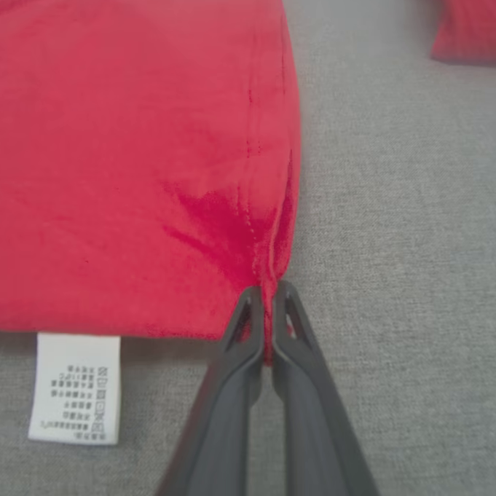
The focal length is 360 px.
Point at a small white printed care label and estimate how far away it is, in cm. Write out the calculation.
Location: (77, 387)
Edge pixels: (35, 386), (120, 392)
Size in the image = sqrt((120 - 35)**2 + (392 - 386)**2) = 85 px
Physical size ~ 2.5 cm
Distance from the camera = focal length * physical size / size in the image = 360 * 2.5 / 85 = 10.6 cm
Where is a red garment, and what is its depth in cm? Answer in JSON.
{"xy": [48, 130], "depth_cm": 16.7}
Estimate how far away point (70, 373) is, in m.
0.10
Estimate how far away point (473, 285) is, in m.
0.12
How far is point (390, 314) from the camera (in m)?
0.12
